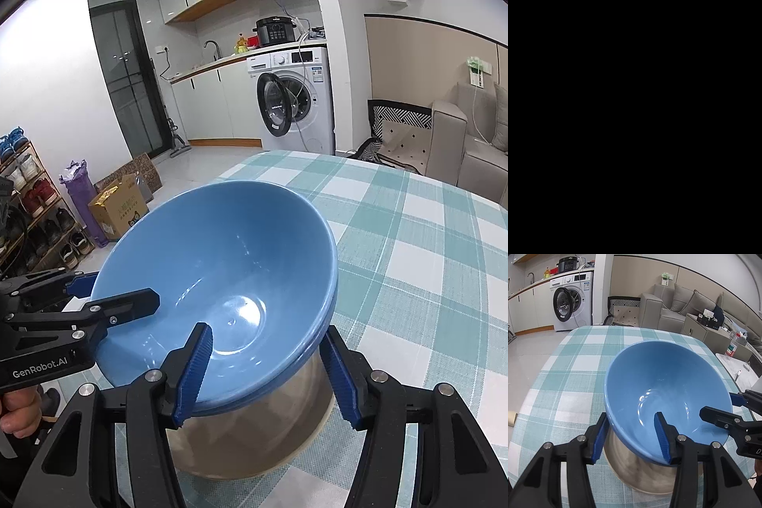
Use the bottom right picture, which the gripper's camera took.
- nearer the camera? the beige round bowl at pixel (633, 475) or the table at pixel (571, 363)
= beige round bowl
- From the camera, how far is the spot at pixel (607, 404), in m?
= 0.10
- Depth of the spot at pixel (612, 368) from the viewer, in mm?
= 129
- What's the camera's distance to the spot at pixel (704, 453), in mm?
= 61
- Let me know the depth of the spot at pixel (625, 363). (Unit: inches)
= 6
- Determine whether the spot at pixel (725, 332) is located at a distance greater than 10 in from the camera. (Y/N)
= Y.
